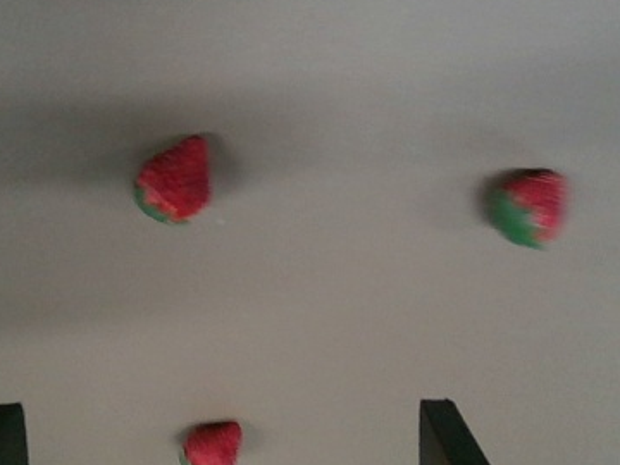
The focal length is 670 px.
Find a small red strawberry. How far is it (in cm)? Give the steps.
Location: (173, 179)
Edges: (172, 148), (172, 223)
Apparent size = 223 - 148 = 75 px
Actual size: about 3.1 cm
Distance from the camera = focal length * actual size / apparent size = 670 * 3.1 / 75 = 27.7 cm
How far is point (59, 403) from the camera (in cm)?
37.2
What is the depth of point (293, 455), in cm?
40.0
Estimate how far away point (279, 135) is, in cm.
29.4
